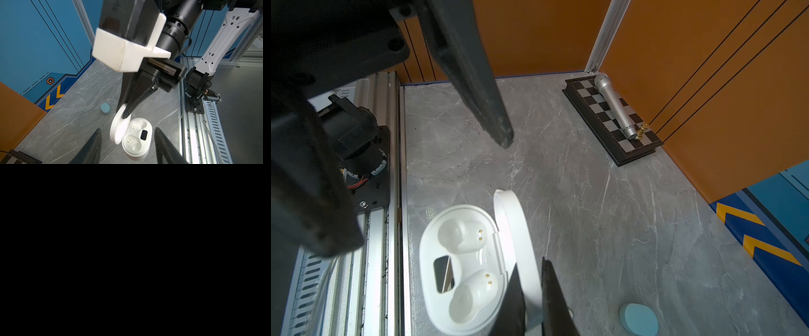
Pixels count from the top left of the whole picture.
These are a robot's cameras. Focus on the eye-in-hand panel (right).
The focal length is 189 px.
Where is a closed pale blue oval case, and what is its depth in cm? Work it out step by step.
Location: (638, 318)
Edge pixels: (619, 319), (657, 319)
Apparent size = 657 − 619 = 38 px
Actual size ≈ 6.3 cm
Depth = focal length × actual size ÷ apparent size = 189 × 6.3 ÷ 38 = 31.3 cm
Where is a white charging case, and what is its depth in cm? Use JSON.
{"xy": [460, 271], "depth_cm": 9.9}
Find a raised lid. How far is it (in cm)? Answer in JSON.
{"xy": [512, 222], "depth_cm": 8.4}
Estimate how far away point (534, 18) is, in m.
0.591
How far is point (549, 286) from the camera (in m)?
0.076
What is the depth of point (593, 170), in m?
0.497
